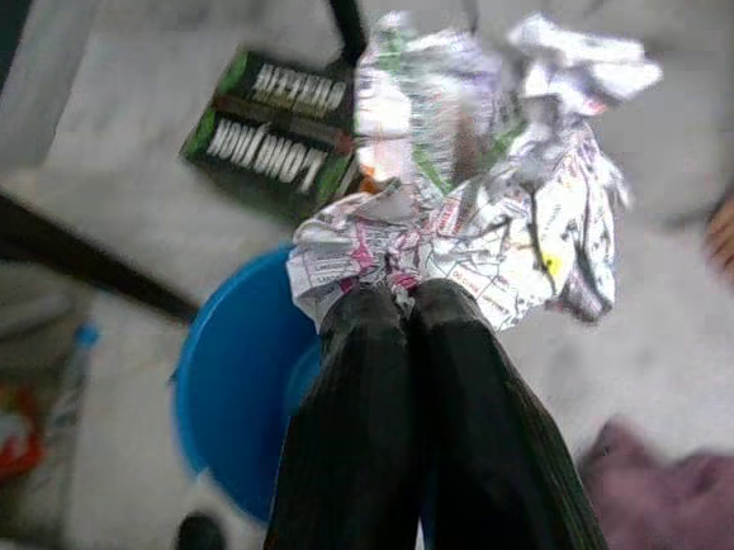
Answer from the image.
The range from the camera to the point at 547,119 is 12.7cm.
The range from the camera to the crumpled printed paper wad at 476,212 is 12.5cm.
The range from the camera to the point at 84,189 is 81.2cm.
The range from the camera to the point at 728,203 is 64.8cm.
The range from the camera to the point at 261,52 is 66.5cm.
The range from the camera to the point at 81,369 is 74.8cm.
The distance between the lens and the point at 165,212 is 79.4cm.
